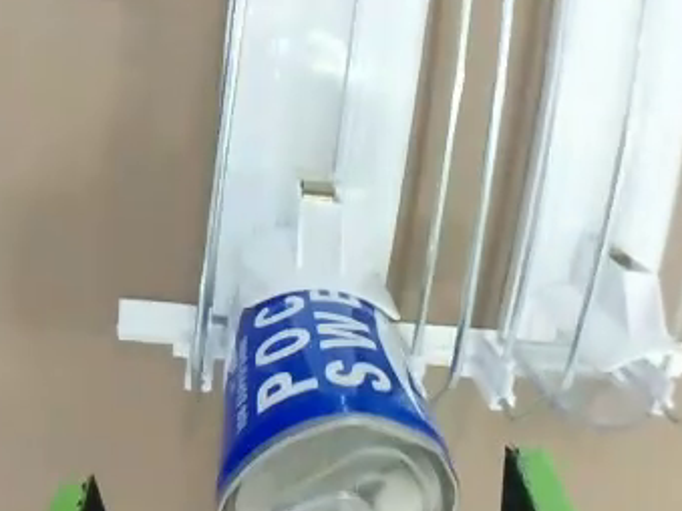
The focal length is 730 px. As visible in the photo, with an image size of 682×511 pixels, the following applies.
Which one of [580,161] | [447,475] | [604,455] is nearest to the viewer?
[447,475]

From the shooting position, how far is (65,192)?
25.8 centimetres

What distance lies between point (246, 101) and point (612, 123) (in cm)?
14.1

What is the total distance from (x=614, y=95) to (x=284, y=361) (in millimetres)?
177

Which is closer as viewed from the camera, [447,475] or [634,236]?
[447,475]

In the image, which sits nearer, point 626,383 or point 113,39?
point 113,39

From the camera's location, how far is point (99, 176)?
25.8 cm

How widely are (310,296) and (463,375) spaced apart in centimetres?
12.5

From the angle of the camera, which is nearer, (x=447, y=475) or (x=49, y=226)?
(x=447, y=475)

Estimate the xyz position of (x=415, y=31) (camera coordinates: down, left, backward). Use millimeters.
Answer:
(-78, -27, -248)

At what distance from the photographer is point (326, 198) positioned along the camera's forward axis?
0.770ft

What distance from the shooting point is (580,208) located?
278 millimetres

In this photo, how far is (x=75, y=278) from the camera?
0.879 ft

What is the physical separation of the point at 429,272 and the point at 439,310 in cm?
2.1

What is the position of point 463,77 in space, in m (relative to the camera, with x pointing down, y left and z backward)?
(-0.065, -0.046, -0.261)

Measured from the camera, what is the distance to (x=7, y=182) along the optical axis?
0.254 metres

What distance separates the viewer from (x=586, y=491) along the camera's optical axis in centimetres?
33.1

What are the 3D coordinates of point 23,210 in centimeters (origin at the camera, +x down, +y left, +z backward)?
(-1.7, 12.0, -25.8)

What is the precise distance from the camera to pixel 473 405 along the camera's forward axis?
308mm

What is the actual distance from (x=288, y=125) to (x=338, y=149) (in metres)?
0.020

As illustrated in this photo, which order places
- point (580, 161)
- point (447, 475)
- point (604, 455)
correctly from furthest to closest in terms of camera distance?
point (604, 455) > point (580, 161) > point (447, 475)

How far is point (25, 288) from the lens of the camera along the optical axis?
26.7 centimetres

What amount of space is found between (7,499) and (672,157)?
32.4 centimetres
